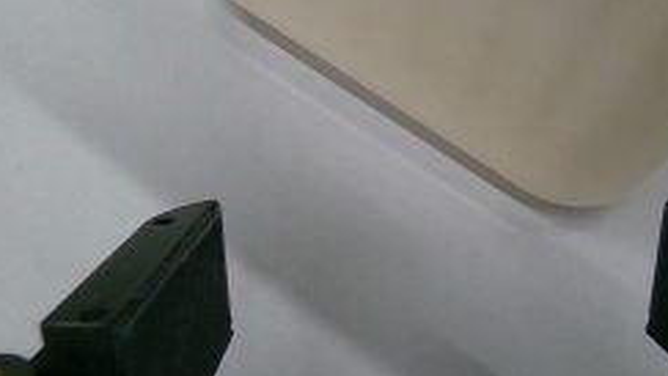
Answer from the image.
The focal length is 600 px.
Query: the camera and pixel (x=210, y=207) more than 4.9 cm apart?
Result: Yes.
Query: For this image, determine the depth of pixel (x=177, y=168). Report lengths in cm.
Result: Roughly 14.3 cm from the viewpoint.
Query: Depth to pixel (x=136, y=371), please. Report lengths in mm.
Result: It's about 66 mm away.
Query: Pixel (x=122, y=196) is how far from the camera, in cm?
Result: Roughly 13.7 cm.
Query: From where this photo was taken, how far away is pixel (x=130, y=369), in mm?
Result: Looks like 64 mm.
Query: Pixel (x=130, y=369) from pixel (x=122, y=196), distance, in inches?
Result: I get 3.1 in.
